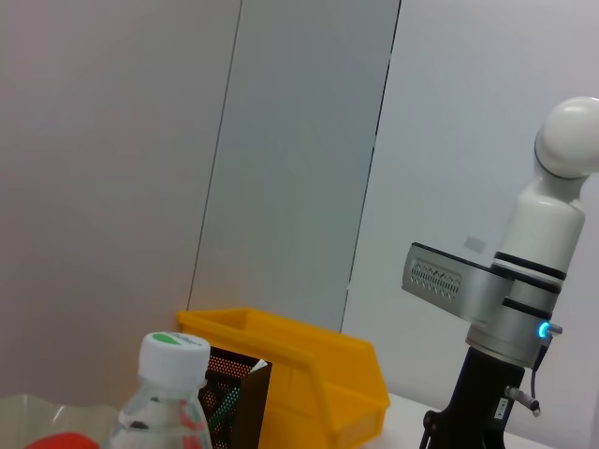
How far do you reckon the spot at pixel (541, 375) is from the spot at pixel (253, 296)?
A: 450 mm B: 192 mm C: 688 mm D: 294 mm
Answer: A
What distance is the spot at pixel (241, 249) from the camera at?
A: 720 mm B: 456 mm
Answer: A
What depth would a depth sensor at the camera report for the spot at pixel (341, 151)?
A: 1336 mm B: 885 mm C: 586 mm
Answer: B
